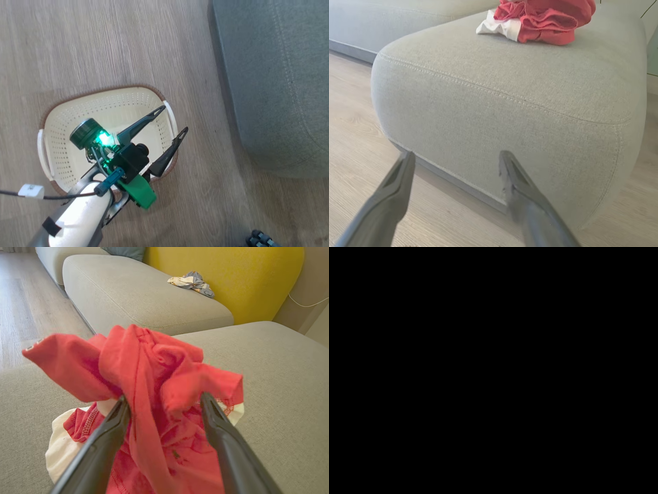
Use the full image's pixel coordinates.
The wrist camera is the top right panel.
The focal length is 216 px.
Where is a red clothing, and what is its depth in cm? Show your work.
Position in the image: (543, 18)
Edge pixels: (494, 13), (594, 13)
Size in the image = 594 − 494 = 100 px
Real size ≈ 17.4 cm
Distance = focal length × real size ÷ size in the image = 216 × 17.4 ÷ 100 = 37.6 cm
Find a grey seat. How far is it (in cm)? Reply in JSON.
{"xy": [512, 90], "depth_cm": 33.1}
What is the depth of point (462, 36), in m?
0.454
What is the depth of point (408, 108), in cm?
45.5
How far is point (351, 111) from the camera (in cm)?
89.2
